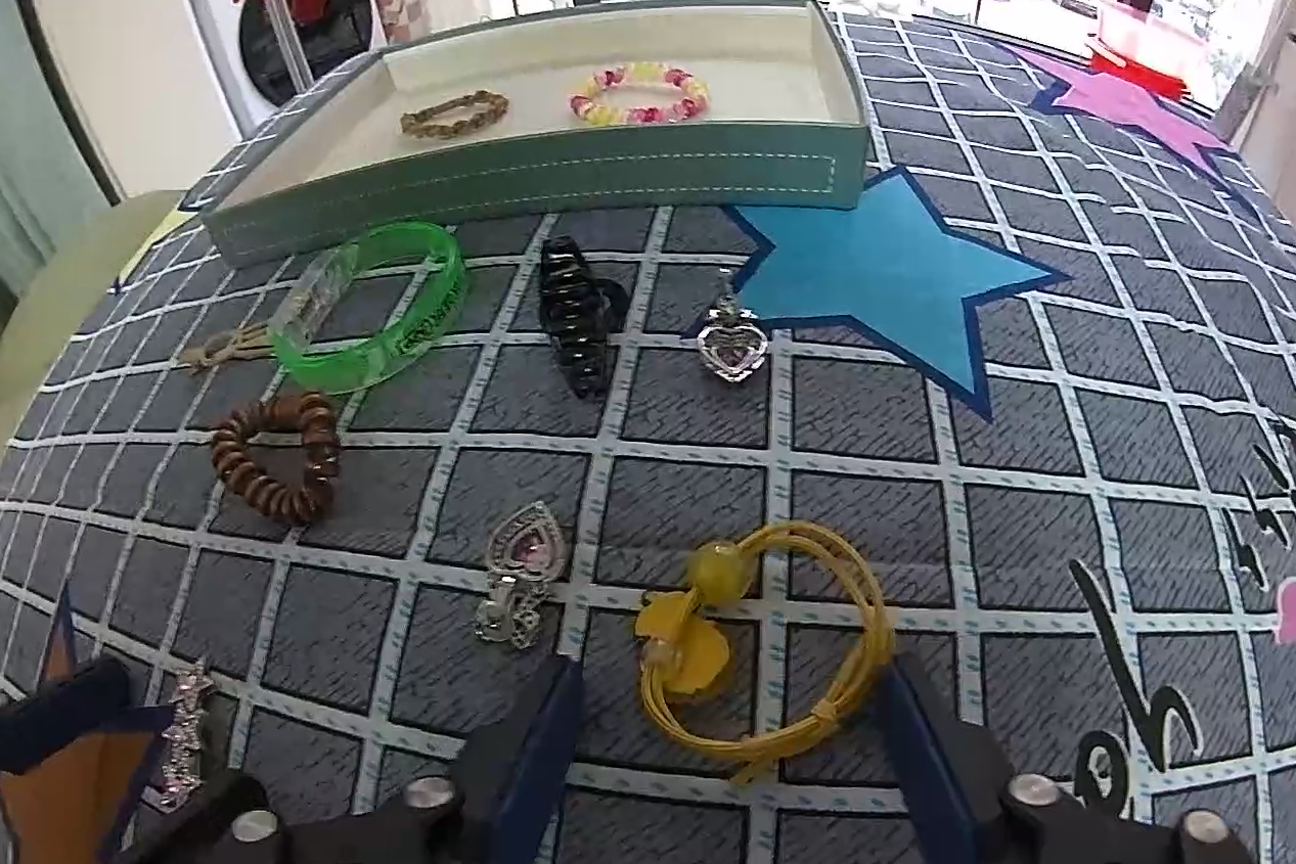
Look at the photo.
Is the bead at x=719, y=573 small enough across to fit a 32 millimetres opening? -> Yes
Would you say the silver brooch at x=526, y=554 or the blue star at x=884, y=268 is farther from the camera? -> The blue star
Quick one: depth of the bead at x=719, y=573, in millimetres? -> 128 millimetres
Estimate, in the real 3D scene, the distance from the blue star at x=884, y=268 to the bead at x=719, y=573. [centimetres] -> 12.4 centimetres
